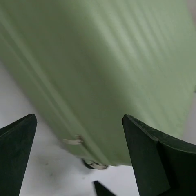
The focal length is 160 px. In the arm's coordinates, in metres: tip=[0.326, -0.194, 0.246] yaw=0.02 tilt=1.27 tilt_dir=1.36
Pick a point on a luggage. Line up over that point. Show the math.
Luggage: pixel (109, 61)
Spot straight below the gripper: (80, 116)
Gap right in the picture ~ 0.037 m
Gap up in the picture ~ 0.070 m
Picture right, in the arm's axes = (cos(yaw), sin(yaw)) = (cos(0.02), sin(0.02)) = (1.000, 0.020)
Picture up, in the arm's axes = (-sin(yaw), cos(yaw)) = (-0.020, 1.000)
Move = gap right * picture right + gap up * picture up = 0.037 * (1.000, 0.020) + 0.070 * (-0.020, 1.000) = (0.036, 0.071) m
Goal = tip + move = (0.326, -0.194) + (0.036, 0.071) = (0.362, -0.123) m
Length of the move = sqrt(0.036**2 + 0.071**2) = 0.080 m
Lined up already (within 0.02 m)? 0.080 >= 0.02, so no
